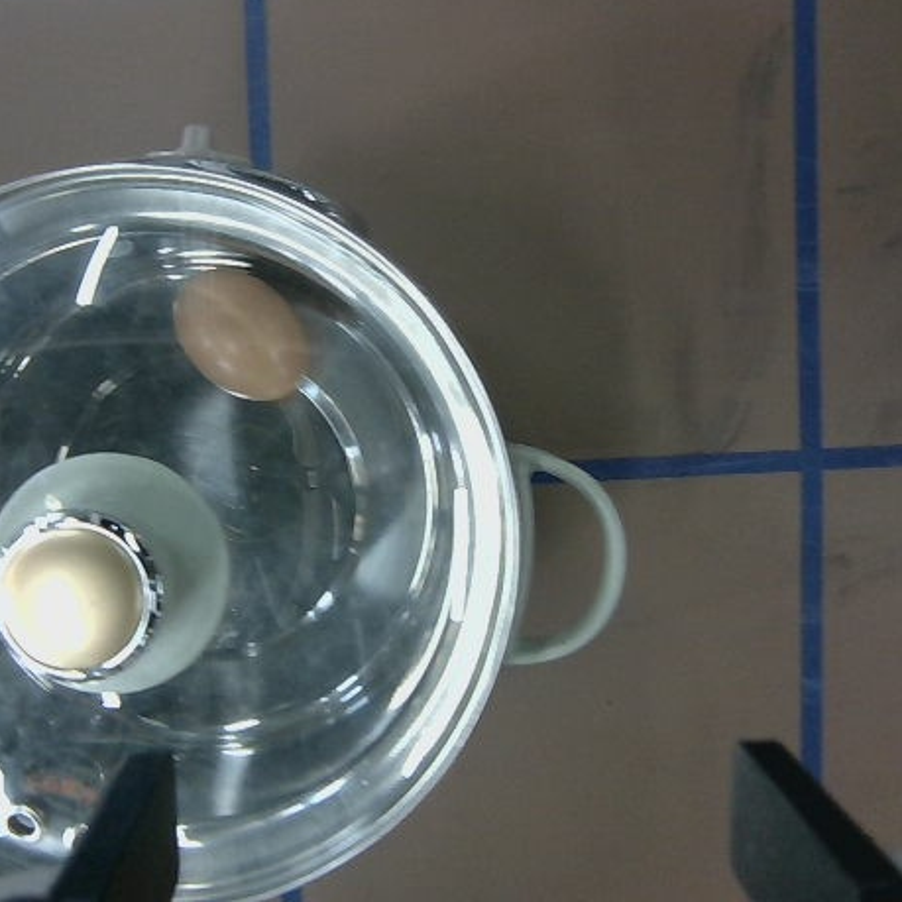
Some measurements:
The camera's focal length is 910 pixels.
Operator: Hit the lid from its right side, as seen in the image: would it move toward the picture's middle?
Robot: no
Operator: Which border of the frame, right or left, lies nearest the tan egg seen at (240, 333)?
Robot: left
Operator: Suppose the image is cut in two down the middle and only the left piece is saved. Is the lid in the saved piece?
Robot: yes
Operator: To push the tan egg seen at (240, 333) off the farther of the photo's left and right edges, which side of it do I poke, right or left?
Robot: left
